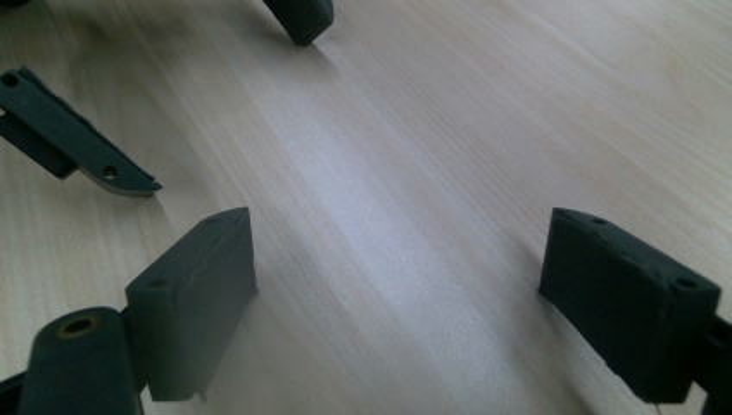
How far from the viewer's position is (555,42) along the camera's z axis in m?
0.151

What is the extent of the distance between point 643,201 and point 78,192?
177 mm

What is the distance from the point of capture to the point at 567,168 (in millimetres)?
121

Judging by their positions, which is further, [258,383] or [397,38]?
[397,38]

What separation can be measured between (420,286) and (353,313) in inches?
0.78

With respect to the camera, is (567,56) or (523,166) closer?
(523,166)

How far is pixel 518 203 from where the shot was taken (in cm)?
11.5

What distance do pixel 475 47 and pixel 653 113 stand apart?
68 millimetres

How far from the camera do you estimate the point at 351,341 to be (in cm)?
9.6

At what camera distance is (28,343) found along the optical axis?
9.7cm

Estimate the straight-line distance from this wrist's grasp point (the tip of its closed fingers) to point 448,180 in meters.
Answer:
0.024

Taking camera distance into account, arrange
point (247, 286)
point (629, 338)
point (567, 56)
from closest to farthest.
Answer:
point (629, 338)
point (247, 286)
point (567, 56)

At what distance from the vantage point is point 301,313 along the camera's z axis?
9.9 cm

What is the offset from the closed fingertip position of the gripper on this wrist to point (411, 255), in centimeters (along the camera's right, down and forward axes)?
(0.4, 0.7, -0.5)

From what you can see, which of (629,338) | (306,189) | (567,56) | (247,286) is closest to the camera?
(629,338)

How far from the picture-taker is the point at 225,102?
13.6 centimetres

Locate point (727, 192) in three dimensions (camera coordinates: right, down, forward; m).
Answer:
(0.112, -0.004, 0.116)

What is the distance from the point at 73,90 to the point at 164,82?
0.034 meters

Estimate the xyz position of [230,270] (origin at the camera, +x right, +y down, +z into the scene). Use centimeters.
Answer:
(-2.7, 1.3, 7.5)

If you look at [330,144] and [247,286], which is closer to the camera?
[247,286]

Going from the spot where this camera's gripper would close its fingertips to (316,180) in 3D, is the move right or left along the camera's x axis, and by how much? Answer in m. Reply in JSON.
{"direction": "left", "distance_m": 0.024}

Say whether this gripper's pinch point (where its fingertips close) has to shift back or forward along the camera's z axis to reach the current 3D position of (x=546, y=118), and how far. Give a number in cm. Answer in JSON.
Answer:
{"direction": "forward", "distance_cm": 1.9}

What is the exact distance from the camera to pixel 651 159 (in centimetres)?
12.2

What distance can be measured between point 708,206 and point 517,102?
0.066 m

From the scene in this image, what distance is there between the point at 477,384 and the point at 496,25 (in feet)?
0.456

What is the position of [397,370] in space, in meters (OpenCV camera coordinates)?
(0.008, 0.040, 0.092)

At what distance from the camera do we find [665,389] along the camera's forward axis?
63mm
